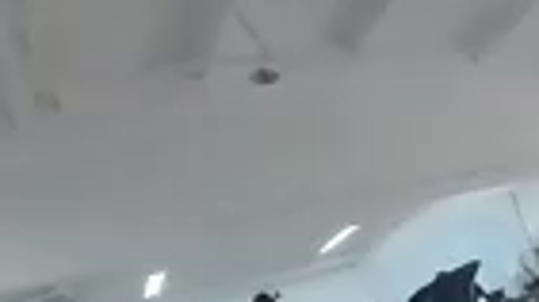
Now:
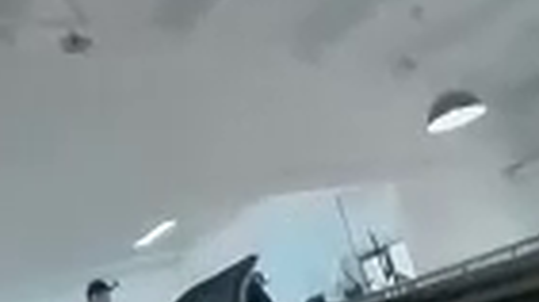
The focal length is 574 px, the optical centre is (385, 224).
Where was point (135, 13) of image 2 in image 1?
[309, 40]
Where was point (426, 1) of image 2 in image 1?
out of view
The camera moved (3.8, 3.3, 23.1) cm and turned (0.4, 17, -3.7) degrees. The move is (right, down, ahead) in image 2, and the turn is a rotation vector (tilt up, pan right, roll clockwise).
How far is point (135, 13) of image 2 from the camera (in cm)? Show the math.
Same point in image 1: (309, 40)
Lens distortion: too large to triangulate
Depth by eye ≈ 407.2 cm
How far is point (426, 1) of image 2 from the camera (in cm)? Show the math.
Same point in image 1: out of view, so can't triangulate
Depth by eye ≈ 494.0 cm
